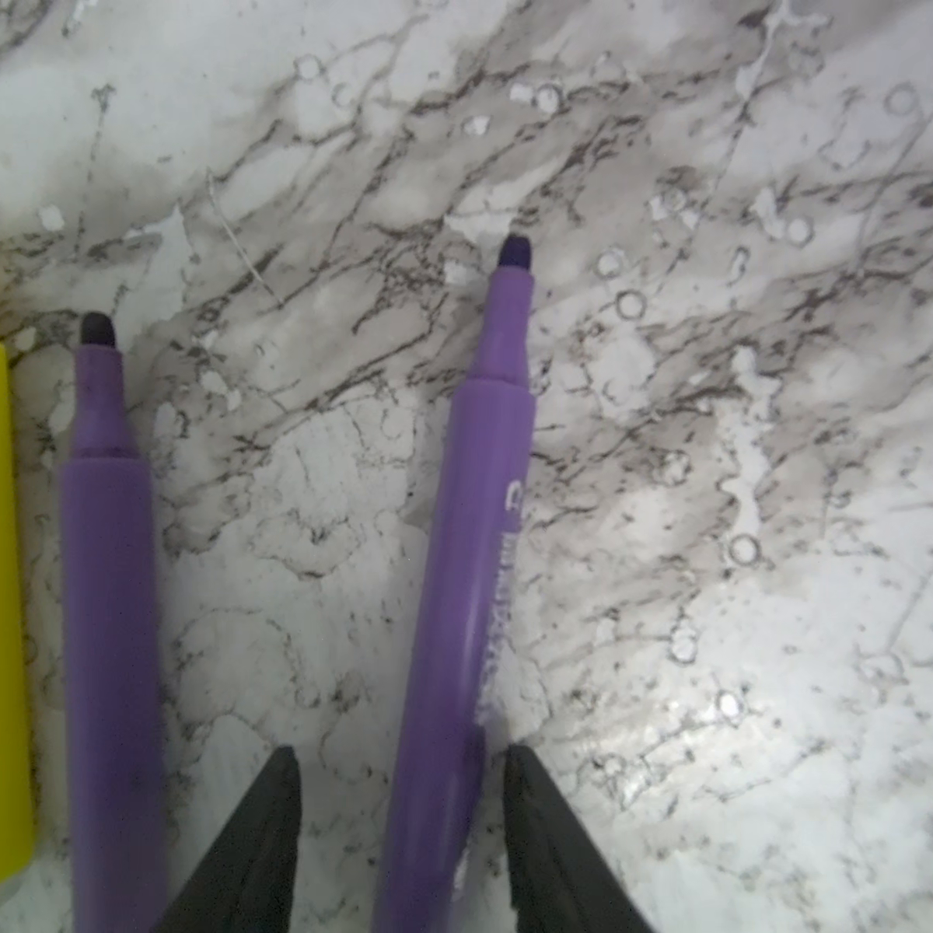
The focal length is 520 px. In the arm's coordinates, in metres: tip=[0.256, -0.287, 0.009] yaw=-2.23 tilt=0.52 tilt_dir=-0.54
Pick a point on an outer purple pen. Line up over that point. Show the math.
Outer purple pen: at (474, 564)
Spot straight below the gripper: (396, 769)
Error right in the image ≈ 0.014 m
Error up in the image ≈ 0.036 m
Image right, in the arm's axes = (cos(yaw), sin(yaw)) = (cos(-2.23), sin(-2.23)) = (-0.612, -0.790)
Image up, in the arm's axes = (-sin(yaw), cos(yaw)) = (0.790, -0.612)
Move = error right * image right + error up * image up = 0.014 * (-0.612, -0.790) + 0.036 * (0.790, -0.612) = (0.020, -0.033) m
Goal = tip + move = (0.256, -0.287) + (0.020, -0.033) = (0.276, -0.320) m
Length of the move = sqrt(0.020^2 + (-0.033)^2) = 0.039 m
Lined up before the move (within 0.02 m)? 0.039 >= 0.02, so no
